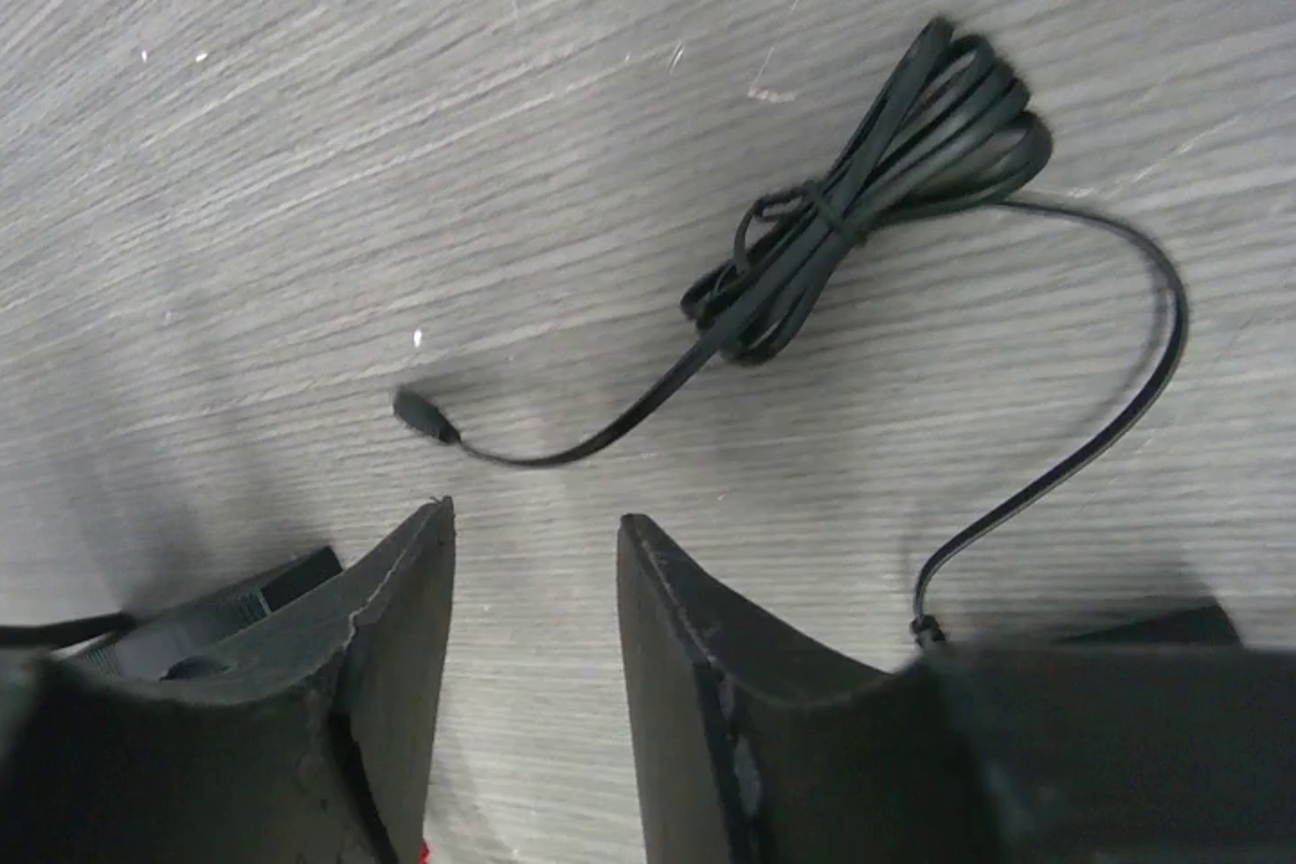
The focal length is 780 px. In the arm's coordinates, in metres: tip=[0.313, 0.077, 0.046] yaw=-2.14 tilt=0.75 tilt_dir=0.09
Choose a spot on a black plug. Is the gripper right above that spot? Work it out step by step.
Black plug: at (414, 409)
Where the gripper would land: (604, 469)
Offset right in the picture ≈ -0.050 m
Offset up in the picture ≈ 0.008 m
Picture right, in the arm's axes = (cos(yaw), sin(yaw)) = (cos(-2.14), sin(-2.14)) = (-0.539, -0.842)
Picture up, in the arm's axes = (-sin(yaw), cos(yaw)) = (0.842, -0.539)
Move = offset right × picture right + offset up × picture up = -0.050 × (-0.539, -0.842) + 0.008 × (0.842, -0.539) = (0.034, 0.038) m
Goal = tip + move = (0.313, 0.077) + (0.034, 0.038) = (0.347, 0.115) m
Distance to move = √(0.034² + 0.038²) = 0.051 m
Lined up (within 0.02 m)? 0.051 ≥ 0.02, so no
